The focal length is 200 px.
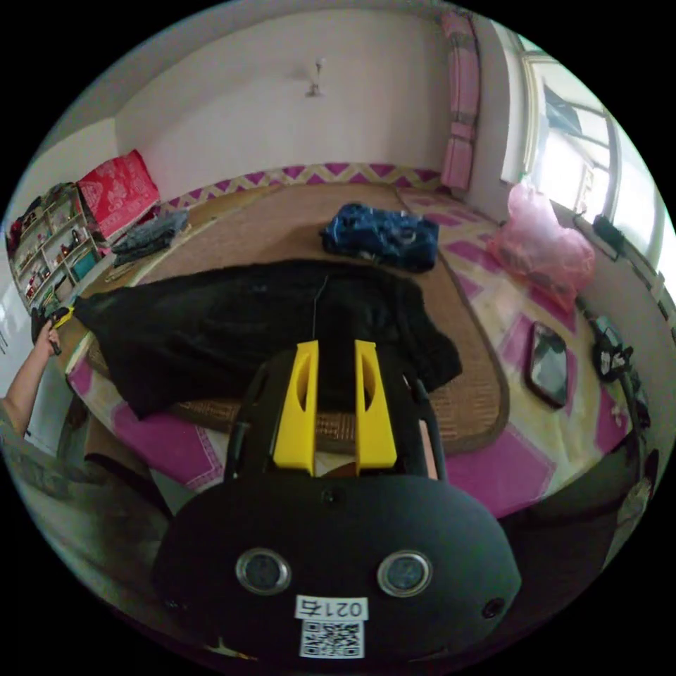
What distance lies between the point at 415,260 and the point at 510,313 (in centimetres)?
23.7

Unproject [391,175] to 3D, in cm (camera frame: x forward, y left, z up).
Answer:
(140.0, -48.0, 151.3)

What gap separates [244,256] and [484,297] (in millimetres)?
603

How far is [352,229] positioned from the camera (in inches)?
17.23

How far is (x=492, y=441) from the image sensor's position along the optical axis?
0.17 metres

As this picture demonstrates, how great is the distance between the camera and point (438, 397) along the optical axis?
0.702ft

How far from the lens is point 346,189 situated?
3.929 ft

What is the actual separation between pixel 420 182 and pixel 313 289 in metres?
1.91

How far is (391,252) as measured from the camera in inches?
15.82

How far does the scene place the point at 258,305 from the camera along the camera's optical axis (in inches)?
12.07

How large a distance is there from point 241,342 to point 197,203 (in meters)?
2.54

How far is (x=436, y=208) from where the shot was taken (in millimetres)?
881

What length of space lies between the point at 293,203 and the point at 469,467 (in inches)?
48.47

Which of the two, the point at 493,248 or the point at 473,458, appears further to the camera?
the point at 493,248

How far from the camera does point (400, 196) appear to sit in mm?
1052

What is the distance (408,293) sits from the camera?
270 millimetres

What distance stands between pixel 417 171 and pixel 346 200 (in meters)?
1.10

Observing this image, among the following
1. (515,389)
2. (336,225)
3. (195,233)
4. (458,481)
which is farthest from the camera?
(195,233)

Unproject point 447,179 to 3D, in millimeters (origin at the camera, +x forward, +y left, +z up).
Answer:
(1111, -851, 1281)

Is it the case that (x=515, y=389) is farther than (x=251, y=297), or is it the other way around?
(x=251, y=297)

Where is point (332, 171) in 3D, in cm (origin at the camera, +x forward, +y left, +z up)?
(145.9, 5.8, 159.5)

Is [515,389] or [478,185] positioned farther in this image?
[478,185]

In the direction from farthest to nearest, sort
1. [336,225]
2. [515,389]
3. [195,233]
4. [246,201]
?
[246,201] > [195,233] > [336,225] > [515,389]
